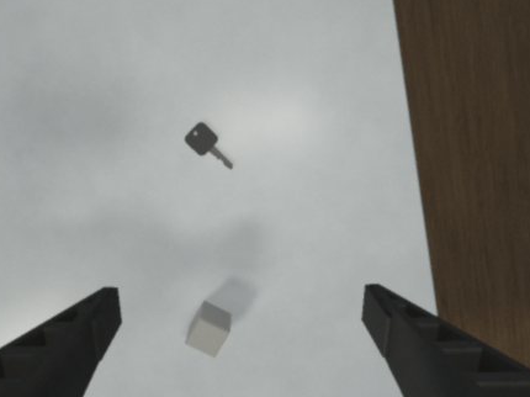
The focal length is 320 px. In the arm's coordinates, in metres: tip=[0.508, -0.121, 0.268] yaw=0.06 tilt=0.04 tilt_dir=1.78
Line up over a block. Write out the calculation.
Block: at (208, 329)
Spot straight below the gripper: (242, 190)
Offset right in the image ≈ -0.036 m
Offset up in the image ≈ -0.141 m
Image right, in the arm's axes = (cos(yaw), sin(yaw)) = (cos(0.06), sin(0.06)) = (0.998, 0.060)
Image up, in the arm's axes = (-sin(yaw), cos(yaw)) = (-0.060, 0.998)
Move = offset right × image right + offset up × image up = -0.036 × (0.998, 0.060) + (-0.141) × (-0.060, 0.998) = (-0.027, -0.143) m
Goal = tip + move = (0.508, -0.121) + (-0.027, -0.143) = (0.481, -0.264) m
Length of the move = √((-0.027)² + (-0.143)²) = 0.146 m
Already lined up (within 0.02 m)? 0.146 ≥ 0.02, so no
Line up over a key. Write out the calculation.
Key: at (205, 143)
Spot straight below the gripper: (242, 190)
Offset right in the image ≈ -0.037 m
Offset up in the image ≈ 0.048 m
Image right, in the arm's axes = (cos(yaw), sin(yaw)) = (cos(0.06), sin(0.06)) = (0.998, 0.060)
Image up, in the arm's axes = (-sin(yaw), cos(yaw)) = (-0.060, 0.998)
Move = offset right × image right + offset up × image up = -0.037 × (0.998, 0.060) + 0.048 × (-0.060, 0.998) = (-0.040, 0.046) m
Goal = tip + move = (0.508, -0.121) + (-0.040, 0.046) = (0.468, -0.075) m
Length of the move = √((-0.040)² + 0.046²) = 0.061 m
Already lined up (within 0.02 m)? 0.061 ≥ 0.02, so no
